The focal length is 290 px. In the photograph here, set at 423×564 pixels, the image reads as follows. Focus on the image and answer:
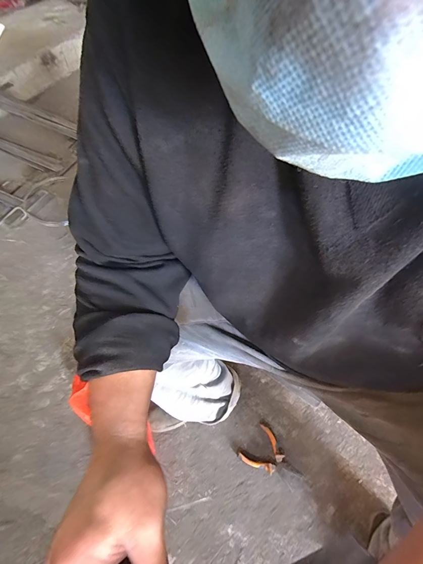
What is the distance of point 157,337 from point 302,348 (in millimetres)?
159

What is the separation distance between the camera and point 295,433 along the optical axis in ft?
2.52

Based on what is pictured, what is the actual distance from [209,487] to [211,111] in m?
0.81

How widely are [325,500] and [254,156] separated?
2.614 feet

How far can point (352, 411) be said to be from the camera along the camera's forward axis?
424 millimetres

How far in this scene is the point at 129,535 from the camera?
220 millimetres

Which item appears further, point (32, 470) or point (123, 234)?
point (32, 470)

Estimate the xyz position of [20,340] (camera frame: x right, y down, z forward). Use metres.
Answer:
(-0.653, 0.199, 1.007)

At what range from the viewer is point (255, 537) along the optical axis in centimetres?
65.9

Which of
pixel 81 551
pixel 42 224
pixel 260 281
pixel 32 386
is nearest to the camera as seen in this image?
pixel 81 551

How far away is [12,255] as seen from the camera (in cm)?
126.4

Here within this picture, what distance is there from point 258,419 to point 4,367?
817 millimetres

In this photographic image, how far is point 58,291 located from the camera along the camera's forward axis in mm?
1094

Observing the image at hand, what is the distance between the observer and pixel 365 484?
696mm

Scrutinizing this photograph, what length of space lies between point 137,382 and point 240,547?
0.61 m

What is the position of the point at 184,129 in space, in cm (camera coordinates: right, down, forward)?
(-1.9, -11.0, 21.3)

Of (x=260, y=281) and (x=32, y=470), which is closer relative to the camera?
(x=260, y=281)

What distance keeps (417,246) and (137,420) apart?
0.27 m

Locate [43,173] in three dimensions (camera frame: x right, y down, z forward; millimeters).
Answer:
(-907, -585, 1592)

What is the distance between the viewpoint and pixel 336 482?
704 millimetres

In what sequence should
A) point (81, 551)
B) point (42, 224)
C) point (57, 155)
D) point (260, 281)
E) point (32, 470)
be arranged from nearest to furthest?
point (81, 551), point (260, 281), point (32, 470), point (42, 224), point (57, 155)

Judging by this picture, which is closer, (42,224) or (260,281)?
(260,281)

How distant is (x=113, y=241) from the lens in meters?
0.32
